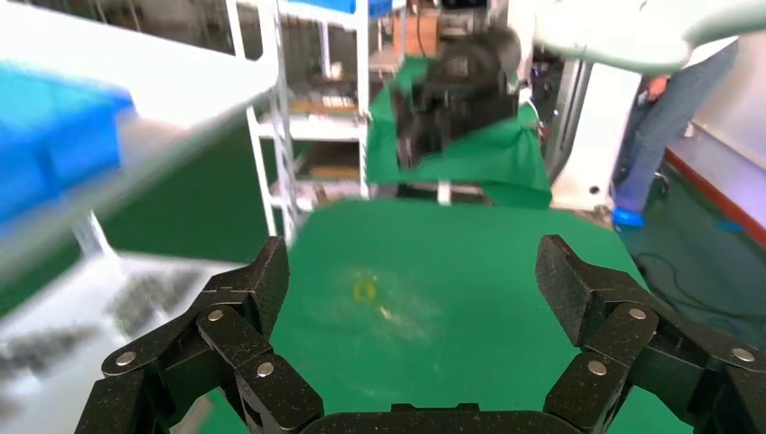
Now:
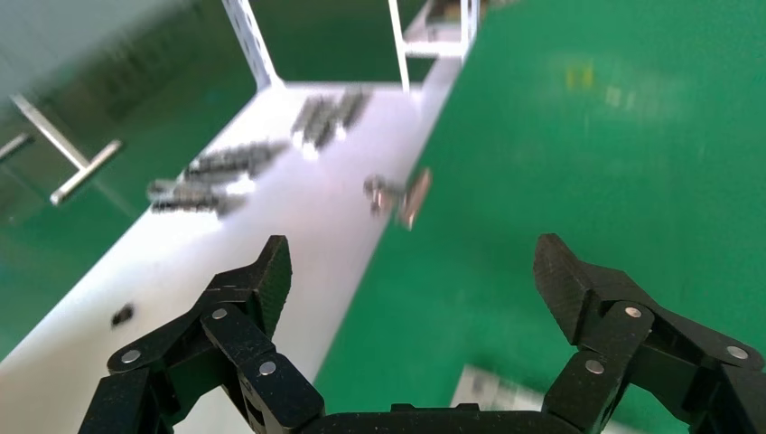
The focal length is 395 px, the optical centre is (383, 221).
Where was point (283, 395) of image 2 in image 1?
on the gripper
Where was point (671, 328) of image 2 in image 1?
on the gripper
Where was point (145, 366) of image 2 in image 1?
on the gripper
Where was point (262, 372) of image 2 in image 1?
on the gripper
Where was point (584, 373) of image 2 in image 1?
on the gripper
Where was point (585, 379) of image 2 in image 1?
on the gripper
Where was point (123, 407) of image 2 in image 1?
on the gripper
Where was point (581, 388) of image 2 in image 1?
on the gripper
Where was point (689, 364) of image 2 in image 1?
on the gripper
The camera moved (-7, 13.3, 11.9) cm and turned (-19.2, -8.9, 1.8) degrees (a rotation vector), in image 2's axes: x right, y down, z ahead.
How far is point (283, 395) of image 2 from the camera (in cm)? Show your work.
Same point in image 1: it moves with the camera, so can't triangulate
Depth ≈ 7.9 cm
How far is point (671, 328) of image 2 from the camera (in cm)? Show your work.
Same point in image 1: it moves with the camera, so can't triangulate
Depth ≈ 10.0 cm
